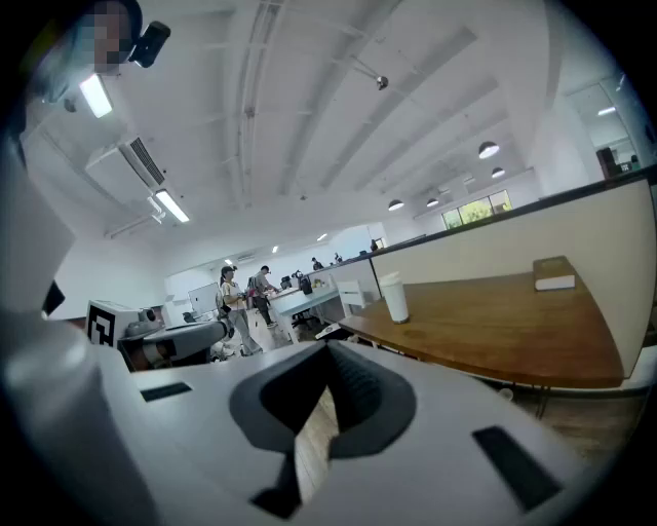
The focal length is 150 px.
> How far does the camera sit from the point at column 326, row 284? No need to be exact.
About 2.3 m
> For this image, determine the depth of the point at column 369, row 212. No need to be exact.
About 5.3 m
> Not the pixel distance, the real one: how far is the point at column 394, row 224 from the point at column 278, row 182? No need to be exact.
About 4.2 m
> Estimate the camera's range to the point at column 378, row 207. No need to be exact.
About 5.4 m
> Report the depth value at the point at column 278, row 182. No need to be exact.
About 3.8 m
> Is it the case that the point at column 394, row 224 is closer to the camera than the point at column 346, row 121? (Y/N)
N
> What distance is the point at column 325, row 271 from the camera at? No need to be exact.
About 2.2 m
